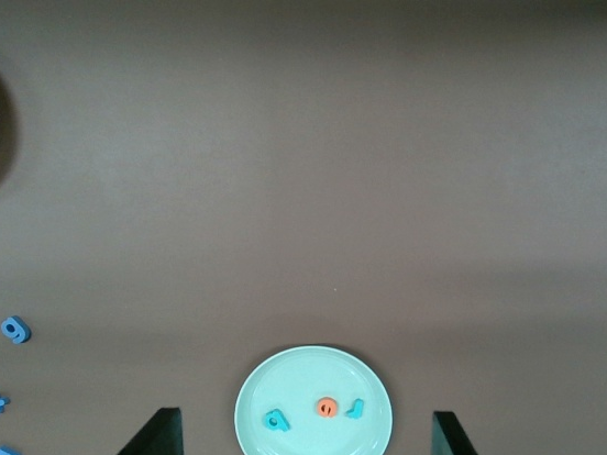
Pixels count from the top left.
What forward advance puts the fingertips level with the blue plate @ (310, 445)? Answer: 37.4 centimetres.
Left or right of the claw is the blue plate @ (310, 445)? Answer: Left.
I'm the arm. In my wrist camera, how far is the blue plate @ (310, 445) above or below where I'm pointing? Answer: Down 22.4 centimetres.
